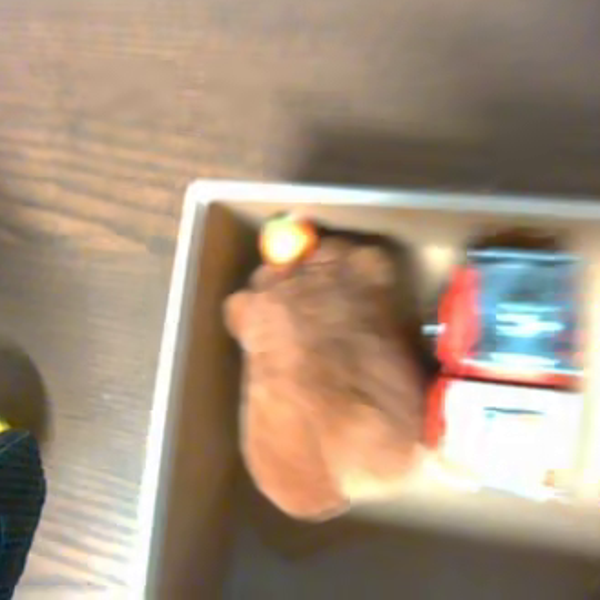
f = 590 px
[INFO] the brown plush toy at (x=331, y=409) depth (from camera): 222 mm
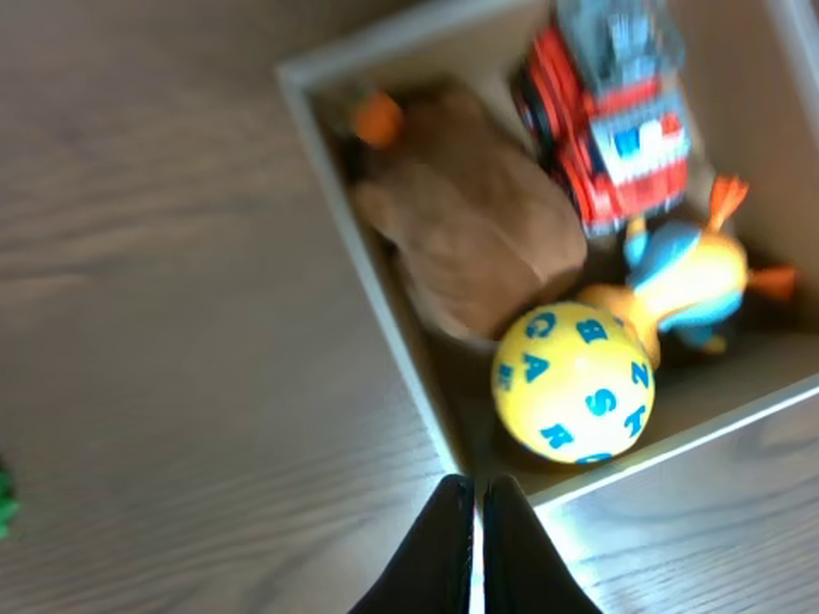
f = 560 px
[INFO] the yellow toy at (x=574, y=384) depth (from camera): 201 mm
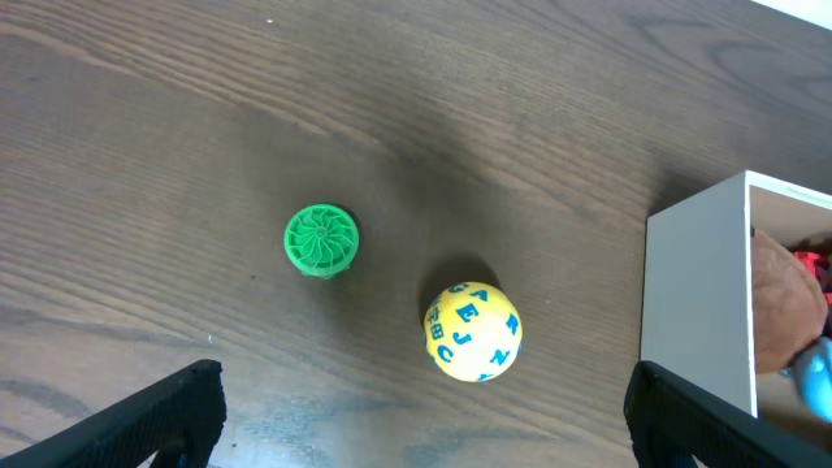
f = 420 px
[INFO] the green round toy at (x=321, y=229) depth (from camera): 300 mm
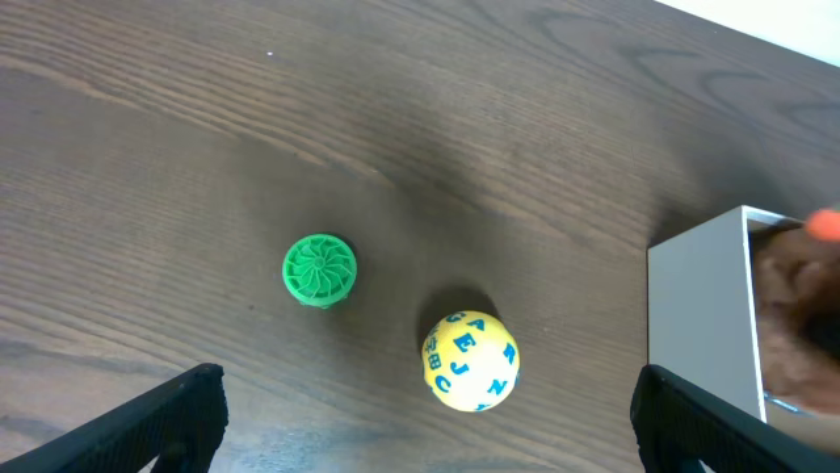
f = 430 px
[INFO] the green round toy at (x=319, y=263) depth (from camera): 304 mm
